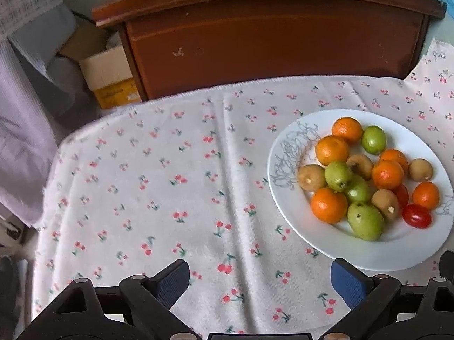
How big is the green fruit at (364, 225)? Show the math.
Real size: about 3.0 cm
Endpoints: (363, 239), (368, 204)
Size in the image = sqrt((368 - 363)^2 + (239 - 204)^2) = 35 px
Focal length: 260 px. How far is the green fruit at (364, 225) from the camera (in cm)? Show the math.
Distance from the camera = focal length * real size / size in the image = 260 * 3.0 / 35 = 22.3 cm
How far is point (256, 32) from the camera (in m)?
0.290
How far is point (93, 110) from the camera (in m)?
0.461
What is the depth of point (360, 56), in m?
0.340
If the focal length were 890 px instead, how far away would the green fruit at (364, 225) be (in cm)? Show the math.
Distance from the camera = focal length * real size / size in the image = 890 * 3.0 / 35 = 76.3 cm
